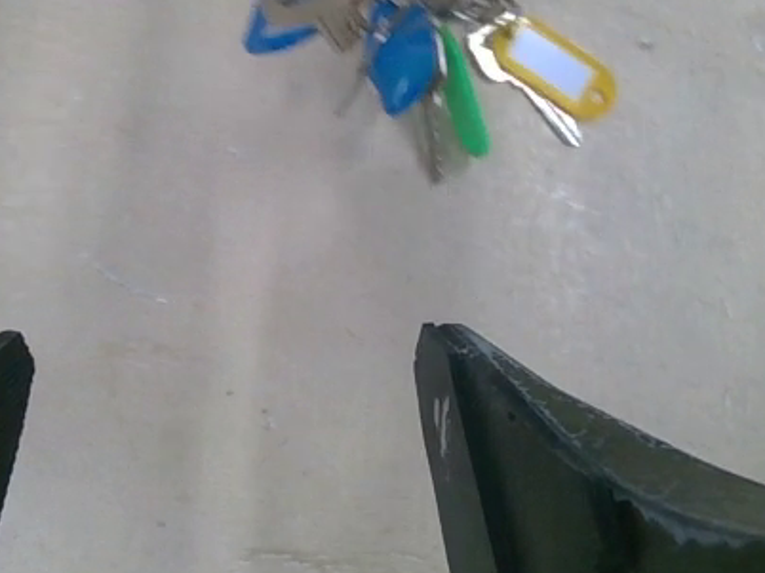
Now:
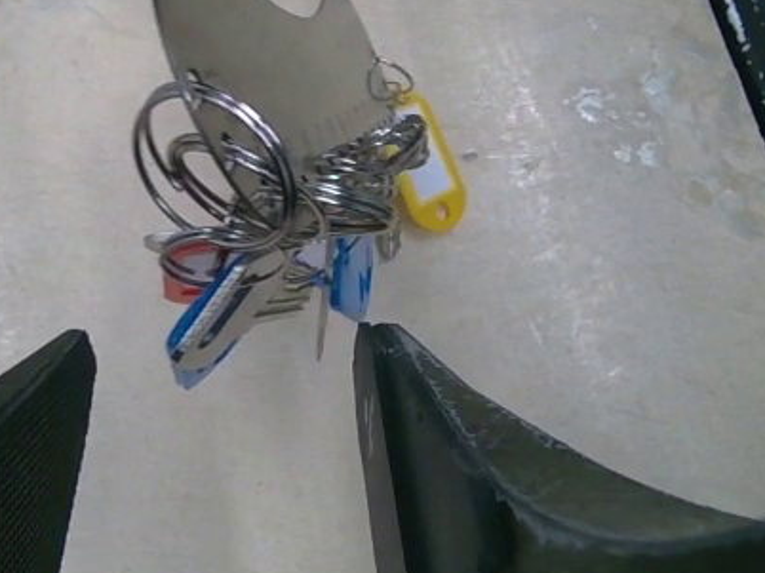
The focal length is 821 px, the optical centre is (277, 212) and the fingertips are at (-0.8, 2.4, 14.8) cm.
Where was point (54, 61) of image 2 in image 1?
out of view
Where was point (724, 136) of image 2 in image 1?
out of view
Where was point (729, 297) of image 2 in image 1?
out of view
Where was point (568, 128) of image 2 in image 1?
[738, 50]
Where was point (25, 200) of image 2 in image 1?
out of view
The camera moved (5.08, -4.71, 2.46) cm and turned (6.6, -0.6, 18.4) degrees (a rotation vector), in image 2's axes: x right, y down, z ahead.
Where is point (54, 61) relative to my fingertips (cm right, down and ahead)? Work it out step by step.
Match in image 1: out of view, so can't triangulate
Depth: about 29.8 cm
Right of the camera = (x - centre x) * depth / focal length = (54 - 277) * 29.8 / 821 = -8.1 cm
Down from the camera = (y - centre y) * depth / focal length = (61 - 212) * 29.8 / 821 = -5.5 cm
From the fingertips = (right, down, depth) - fingertips = (-8.1, -5.5, 29.8) - (-0.8, 2.4, 14.8) = (-7.3, -7.9, 15.0) cm
Between the fingers? no
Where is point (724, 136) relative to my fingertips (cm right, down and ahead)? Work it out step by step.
Match in image 1: out of view, so can't triangulate
Depth: about 27.4 cm
Right of the camera: about 15.1 cm
Down from the camera: about -2.6 cm
From the fingertips = (right, down, depth) - fingertips = (15.1, -2.6, 27.4) - (-0.8, 2.4, 14.8) = (15.9, -5.0, 12.6) cm
Between the fingers? no
